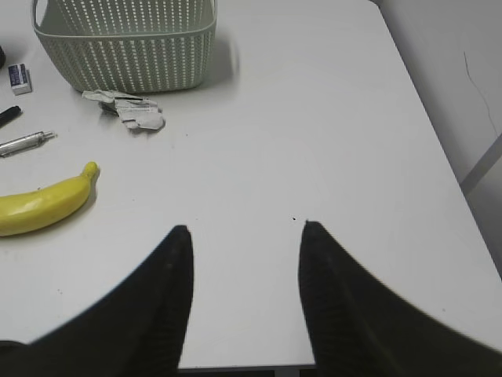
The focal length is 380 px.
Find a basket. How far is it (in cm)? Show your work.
Location: (128, 46)
Edge pixels: (43, 46), (212, 46)
Size in pixels = 212 - 43 = 169 px
Physical size ≈ 17.9 cm
Depth = focal length * physical size / size in pixels = 380 * 17.9 / 169 = 40.2 cm
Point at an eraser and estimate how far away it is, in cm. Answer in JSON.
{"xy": [18, 72], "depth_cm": 48.5}
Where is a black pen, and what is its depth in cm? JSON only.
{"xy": [11, 113], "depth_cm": 44.9}
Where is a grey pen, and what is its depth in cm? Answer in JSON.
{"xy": [34, 140], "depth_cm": 42.6}
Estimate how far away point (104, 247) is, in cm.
35.9
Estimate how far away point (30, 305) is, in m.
0.324
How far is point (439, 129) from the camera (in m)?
0.512
